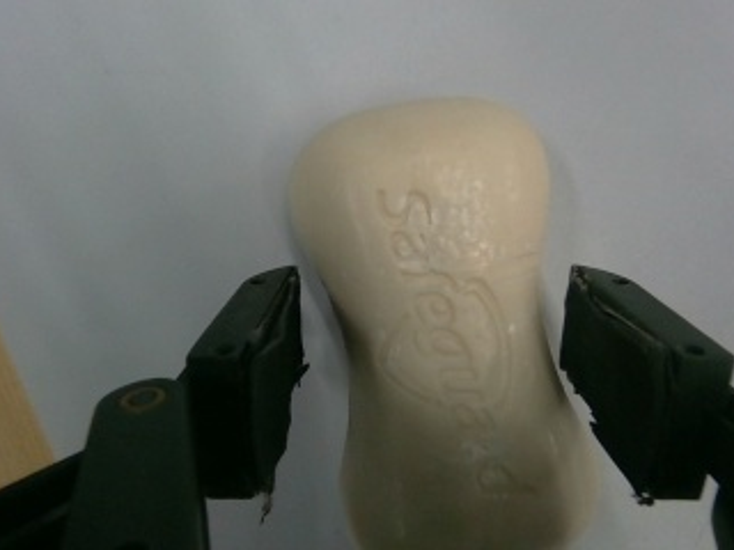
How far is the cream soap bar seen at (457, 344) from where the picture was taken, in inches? 2.9
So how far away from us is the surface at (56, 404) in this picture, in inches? 4.8
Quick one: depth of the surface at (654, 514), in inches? 4.6
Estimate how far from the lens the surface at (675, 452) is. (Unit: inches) 2.6
